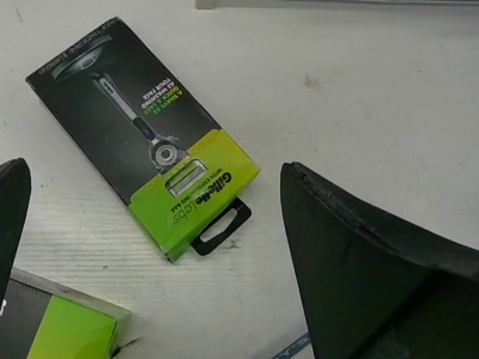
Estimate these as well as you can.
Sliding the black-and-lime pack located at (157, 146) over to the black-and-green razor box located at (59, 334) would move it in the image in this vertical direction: down.
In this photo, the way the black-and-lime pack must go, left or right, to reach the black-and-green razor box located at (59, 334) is left.
